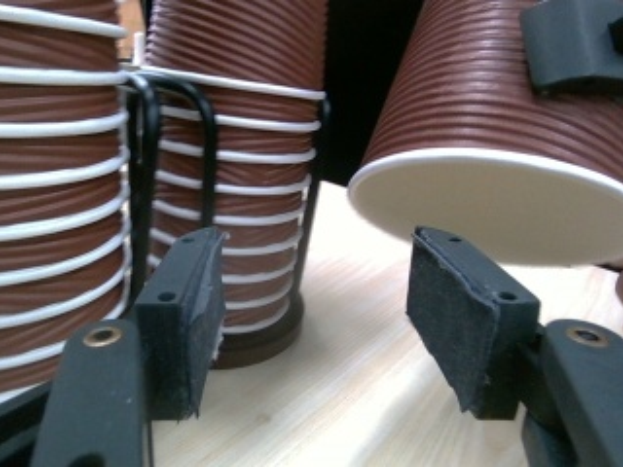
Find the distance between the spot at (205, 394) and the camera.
It's roughly 0.185 metres from the lens.

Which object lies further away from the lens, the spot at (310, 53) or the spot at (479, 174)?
the spot at (310, 53)

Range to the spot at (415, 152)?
Roughly 0.119 metres from the viewpoint.

